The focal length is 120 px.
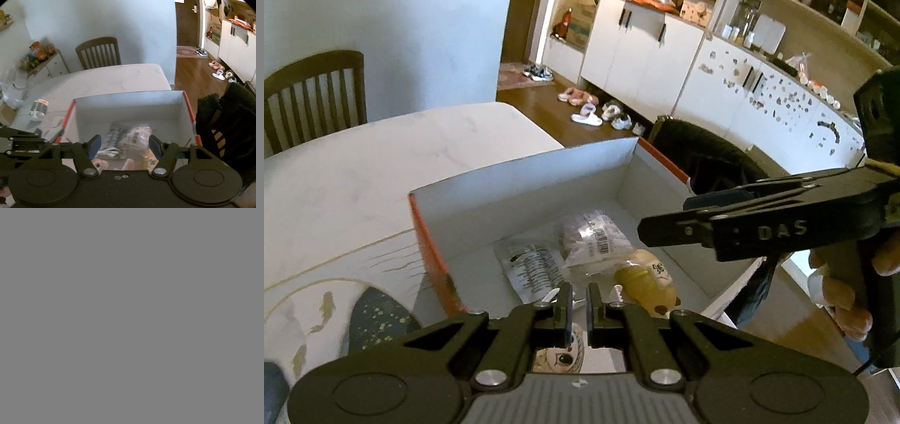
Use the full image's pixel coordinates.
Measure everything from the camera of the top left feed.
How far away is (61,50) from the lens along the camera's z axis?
3.691 ft

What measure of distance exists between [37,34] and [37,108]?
3.941 feet

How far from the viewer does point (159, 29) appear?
933mm

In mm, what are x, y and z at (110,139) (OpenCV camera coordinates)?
(-38, 79, 302)

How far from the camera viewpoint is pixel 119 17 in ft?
2.85

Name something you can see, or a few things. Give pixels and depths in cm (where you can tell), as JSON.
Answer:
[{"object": "white cable", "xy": [108, 151]}, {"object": "pinkish packet", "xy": [140, 135], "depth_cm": 24.9}, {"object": "can", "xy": [39, 107], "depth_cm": 42.8}, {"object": "dark-draped chair", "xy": [232, 119]}, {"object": "marble table", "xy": [112, 77], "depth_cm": 52.8}]

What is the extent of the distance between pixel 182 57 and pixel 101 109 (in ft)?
7.82

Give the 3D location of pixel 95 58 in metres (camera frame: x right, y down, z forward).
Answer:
(-0.331, -0.554, 1.201)

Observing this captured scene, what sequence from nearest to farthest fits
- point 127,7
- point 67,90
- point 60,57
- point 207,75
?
point 67,90 < point 127,7 < point 60,57 < point 207,75

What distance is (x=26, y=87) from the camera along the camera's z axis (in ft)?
2.06

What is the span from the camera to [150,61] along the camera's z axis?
1208 millimetres

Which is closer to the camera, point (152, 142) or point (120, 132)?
point (152, 142)

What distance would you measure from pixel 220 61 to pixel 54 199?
2696mm

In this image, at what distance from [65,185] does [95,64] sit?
1354 millimetres

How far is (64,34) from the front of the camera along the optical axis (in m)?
0.98

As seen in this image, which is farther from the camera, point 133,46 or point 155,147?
point 133,46

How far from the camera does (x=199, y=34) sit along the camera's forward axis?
1.98 meters

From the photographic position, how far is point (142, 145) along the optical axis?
239 millimetres
